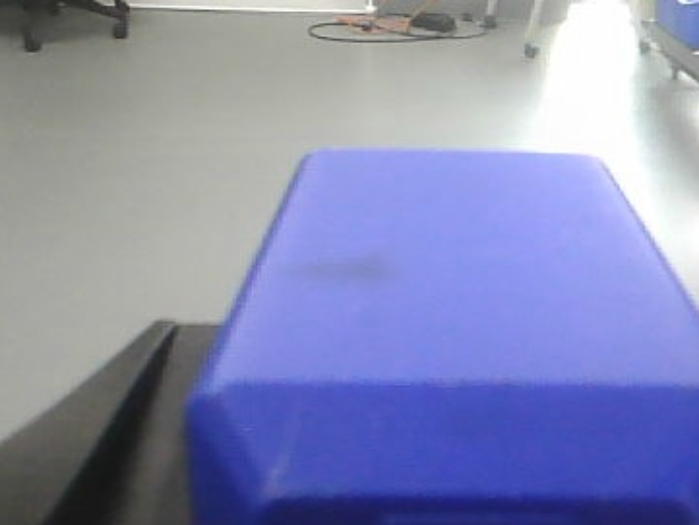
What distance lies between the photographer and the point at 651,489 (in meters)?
0.067

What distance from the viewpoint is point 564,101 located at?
311.0 centimetres

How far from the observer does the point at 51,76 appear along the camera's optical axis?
3.210 meters

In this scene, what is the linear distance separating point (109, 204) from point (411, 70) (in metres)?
1.334

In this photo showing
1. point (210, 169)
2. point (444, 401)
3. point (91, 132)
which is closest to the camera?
point (444, 401)

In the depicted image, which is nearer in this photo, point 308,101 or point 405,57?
point 308,101

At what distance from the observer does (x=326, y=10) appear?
3958 mm

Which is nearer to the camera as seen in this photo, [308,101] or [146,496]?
[146,496]

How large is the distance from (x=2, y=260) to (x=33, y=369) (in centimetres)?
43.4

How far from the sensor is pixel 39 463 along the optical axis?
0.279ft

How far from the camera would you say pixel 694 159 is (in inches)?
107.24

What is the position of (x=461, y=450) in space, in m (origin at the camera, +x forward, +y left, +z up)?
(0.071, -0.008, -0.014)

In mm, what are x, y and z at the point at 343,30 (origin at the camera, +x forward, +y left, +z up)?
(3754, 25, 915)

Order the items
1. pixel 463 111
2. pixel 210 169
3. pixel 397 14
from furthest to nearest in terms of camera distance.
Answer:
pixel 397 14 > pixel 463 111 > pixel 210 169

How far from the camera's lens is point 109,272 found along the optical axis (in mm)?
2142

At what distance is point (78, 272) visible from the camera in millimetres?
2142

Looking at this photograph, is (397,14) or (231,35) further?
(397,14)

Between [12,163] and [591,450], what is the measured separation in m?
2.719

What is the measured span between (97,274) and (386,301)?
211.7cm

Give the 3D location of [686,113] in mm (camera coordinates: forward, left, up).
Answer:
(3040, -1095, 484)

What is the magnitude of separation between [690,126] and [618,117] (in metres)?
0.224

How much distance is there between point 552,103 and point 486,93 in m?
0.223

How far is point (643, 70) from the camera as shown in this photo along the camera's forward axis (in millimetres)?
3409
